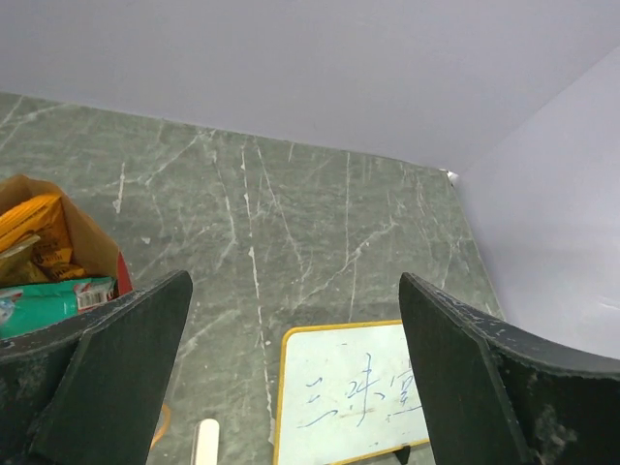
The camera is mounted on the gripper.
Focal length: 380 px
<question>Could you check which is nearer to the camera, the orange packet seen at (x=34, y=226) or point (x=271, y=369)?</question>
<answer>the orange packet seen at (x=34, y=226)</answer>
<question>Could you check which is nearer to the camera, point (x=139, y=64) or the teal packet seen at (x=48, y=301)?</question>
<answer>the teal packet seen at (x=48, y=301)</answer>
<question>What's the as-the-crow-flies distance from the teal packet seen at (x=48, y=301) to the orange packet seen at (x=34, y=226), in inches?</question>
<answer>3.9 in</answer>
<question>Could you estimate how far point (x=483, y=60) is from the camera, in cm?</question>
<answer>74.7 cm</answer>
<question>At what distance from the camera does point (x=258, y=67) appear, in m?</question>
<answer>0.682 m</answer>
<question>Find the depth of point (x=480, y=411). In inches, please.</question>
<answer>3.1 in</answer>
